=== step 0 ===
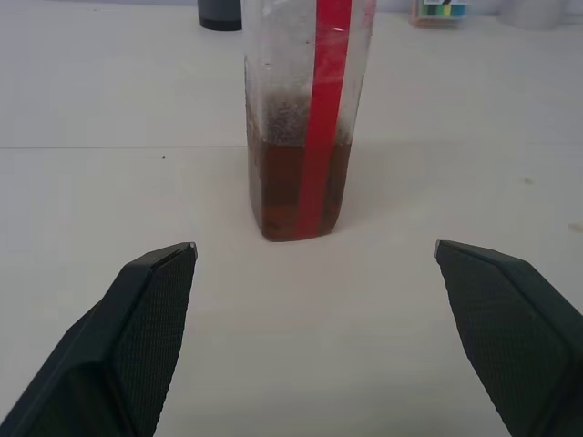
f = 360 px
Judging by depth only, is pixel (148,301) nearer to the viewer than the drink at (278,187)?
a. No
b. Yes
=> b
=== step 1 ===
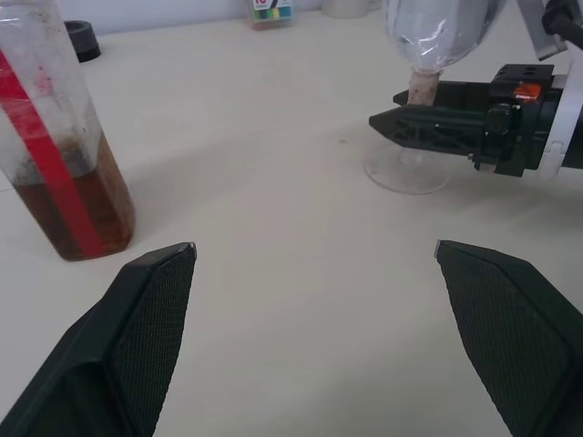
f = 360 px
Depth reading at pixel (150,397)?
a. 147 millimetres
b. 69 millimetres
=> b
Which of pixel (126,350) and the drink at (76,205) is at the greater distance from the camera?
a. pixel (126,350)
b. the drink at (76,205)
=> b
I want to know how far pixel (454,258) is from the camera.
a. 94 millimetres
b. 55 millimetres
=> a
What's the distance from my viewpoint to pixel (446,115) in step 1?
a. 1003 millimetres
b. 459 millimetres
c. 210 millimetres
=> c
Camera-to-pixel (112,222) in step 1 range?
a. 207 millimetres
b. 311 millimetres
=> a
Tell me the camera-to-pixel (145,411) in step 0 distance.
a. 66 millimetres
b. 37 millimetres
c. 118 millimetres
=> a
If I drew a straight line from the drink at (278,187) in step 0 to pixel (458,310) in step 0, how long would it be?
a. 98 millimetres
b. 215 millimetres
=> a
